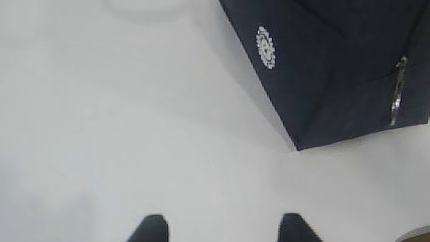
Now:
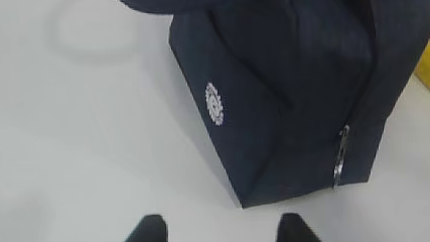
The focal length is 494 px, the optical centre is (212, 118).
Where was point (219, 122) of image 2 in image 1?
[271, 66]
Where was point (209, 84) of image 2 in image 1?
[260, 27]
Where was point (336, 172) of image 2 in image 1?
[394, 108]
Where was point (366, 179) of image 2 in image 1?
[425, 121]
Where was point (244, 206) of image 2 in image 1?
[298, 148]
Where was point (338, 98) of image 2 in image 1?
[394, 26]
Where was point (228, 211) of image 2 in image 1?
[282, 154]
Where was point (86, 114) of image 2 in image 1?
[141, 68]
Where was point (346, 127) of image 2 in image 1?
[404, 59]
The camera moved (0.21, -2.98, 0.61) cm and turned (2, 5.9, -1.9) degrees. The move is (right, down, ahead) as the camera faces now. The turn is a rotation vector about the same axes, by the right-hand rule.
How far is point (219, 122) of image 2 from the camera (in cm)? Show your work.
In image 1: (271, 66)
Lens distortion: small
With the camera's turn undone = (271, 66) rotated by (-2, -5.9, 1.9) degrees = (221, 85)
Parallax in y = 85 − 122 = -37 px
Pixels from centre = 85 − 118 = -33 px
Depth = (focal length × move down − pixels from centre × move ahead) / parallax = (494 × (-2.98) − (-33) × 0.61) / (-37) = (-1472.12 − (-20.13)) / (-37) = -1451.99 / (-37) = 39.2 cm
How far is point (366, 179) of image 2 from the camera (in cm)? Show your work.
In image 1: (425, 121)
Lens distortion: small
With the camera's turn undone = (425, 121) rotated by (-2, -5.9, 1.9) degrees = (367, 144)
Parallax in y = 144 − 179 = -35 px
Pixels from centre = 144 − 118 = 26 px
Depth = (focal length × move down − pixels from centre × move ahead) / parallax = (494 × (-2.98) − 26 × 0.61) / (-35) = (-1472.12 − 15.86) / (-35) = -1487.98 / (-35) = 42.5 cm
